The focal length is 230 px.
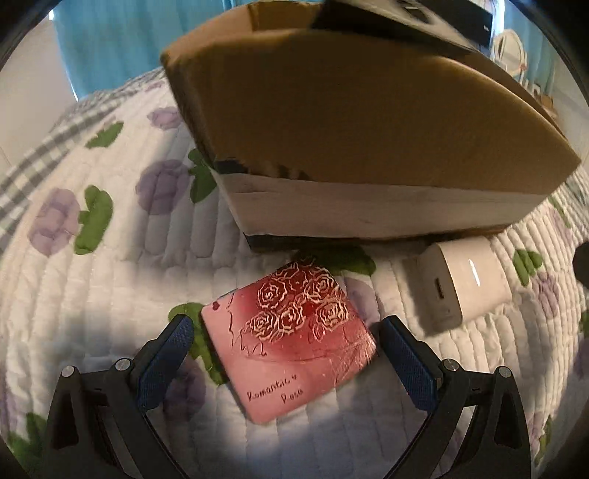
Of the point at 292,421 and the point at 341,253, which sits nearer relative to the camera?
the point at 292,421

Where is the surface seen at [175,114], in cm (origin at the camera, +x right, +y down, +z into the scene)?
(-9.7, -12.1, 15.5)

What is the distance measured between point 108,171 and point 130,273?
7.5 cm

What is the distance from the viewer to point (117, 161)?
4.42 inches

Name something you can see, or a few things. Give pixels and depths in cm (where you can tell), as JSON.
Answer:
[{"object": "white charger block", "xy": [460, 287], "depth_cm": 8.3}, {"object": "cardboard box", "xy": [368, 122]}]

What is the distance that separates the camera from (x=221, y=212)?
117mm

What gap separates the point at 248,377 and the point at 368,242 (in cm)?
8.5

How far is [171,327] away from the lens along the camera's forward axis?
0.078 m

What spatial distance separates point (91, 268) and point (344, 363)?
4.82 inches

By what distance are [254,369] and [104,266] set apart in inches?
3.33

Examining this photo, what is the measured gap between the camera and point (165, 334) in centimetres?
7.4

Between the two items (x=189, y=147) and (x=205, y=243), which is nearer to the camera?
(x=205, y=243)

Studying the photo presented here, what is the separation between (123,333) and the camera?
75 millimetres

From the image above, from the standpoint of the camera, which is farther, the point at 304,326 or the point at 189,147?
the point at 189,147

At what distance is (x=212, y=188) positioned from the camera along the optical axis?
121 mm

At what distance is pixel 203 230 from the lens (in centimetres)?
11.1

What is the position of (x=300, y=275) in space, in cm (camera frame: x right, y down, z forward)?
(0.6, 1.0, 9.6)

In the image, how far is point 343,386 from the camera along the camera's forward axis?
83 mm
